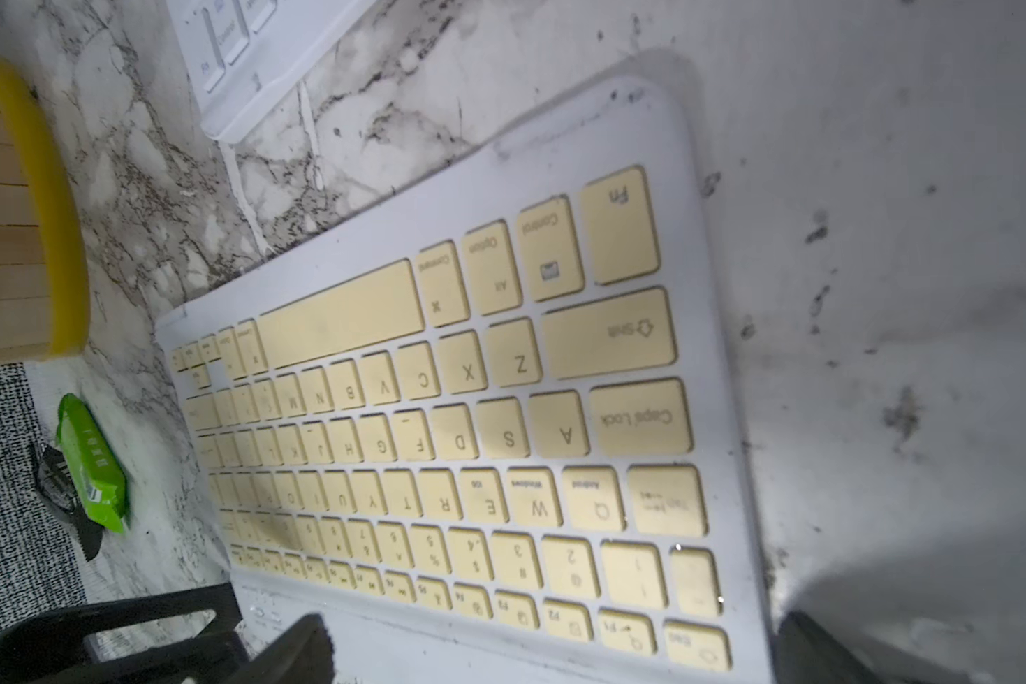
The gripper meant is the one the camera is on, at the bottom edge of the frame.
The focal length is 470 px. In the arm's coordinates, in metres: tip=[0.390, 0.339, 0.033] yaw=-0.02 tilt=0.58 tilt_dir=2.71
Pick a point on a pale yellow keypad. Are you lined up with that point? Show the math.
Pale yellow keypad: at (486, 246)
Going straight down, the gripper lands at: (610, 587)
Gap right in the picture ≈ -0.035 m
Gap up in the picture ≈ 0.075 m
Picture right, in the arm's axes = (cos(yaw), sin(yaw)) = (cos(-0.02), sin(-0.02)) = (1.000, -0.020)
Picture up, in the arm's axes = (-sin(yaw), cos(yaw)) = (0.020, 1.000)
Move = gap right · picture right + gap up · picture up = -0.035 · (1.000, -0.020) + 0.075 · (0.020, 1.000) = (-0.034, 0.076) m
New position = tip + move = (0.390, 0.339) + (-0.034, 0.076) = (0.356, 0.415) m
Distance to move = √((-0.034)² + 0.076²) = 0.083 m
Lined up (within 0.02 m)? 0.083 ≥ 0.02, so no
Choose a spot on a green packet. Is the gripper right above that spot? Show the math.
Green packet: at (95, 470)
Going straight down, the gripper lands at: (610, 587)
Gap right in the picture ≈ -0.344 m
Gap up in the picture ≈ -0.048 m (as if seen from straight overhead; perspective puts the point's pixel above the landing spot)
Picture right, in the arm's axes = (cos(yaw), sin(yaw)) = (cos(-0.02), sin(-0.02)) = (1.000, -0.020)
Picture up, in the arm's axes = (-sin(yaw), cos(yaw)) = (0.020, 1.000)
Move = gap right · picture right + gap up · picture up = -0.344 · (1.000, -0.020) + (-0.048) · (0.020, 1.000) = (-0.345, -0.041) m
New position = tip + move = (0.390, 0.339) + (-0.345, -0.041) = (0.045, 0.298) m
Distance to move = √((-0.345)² + (-0.041)²) = 0.347 m
Lined up (within 0.02 m)? 0.347 ≥ 0.02, so no
